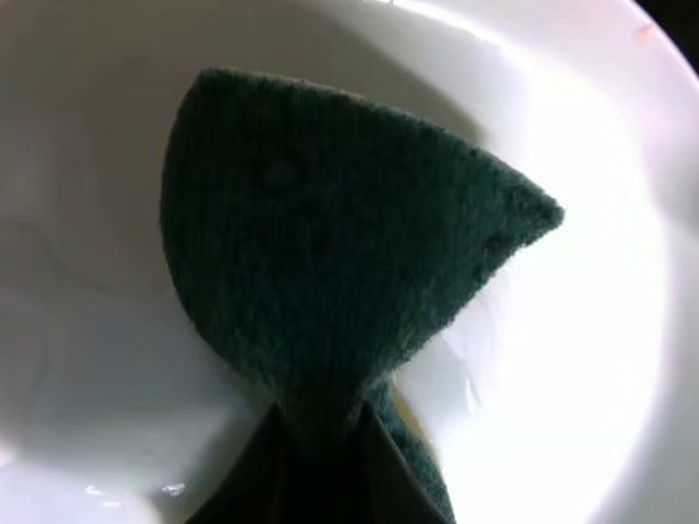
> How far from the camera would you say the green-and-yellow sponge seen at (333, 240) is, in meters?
about 0.073 m
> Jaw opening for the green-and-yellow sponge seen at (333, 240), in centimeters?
about 5.4 cm
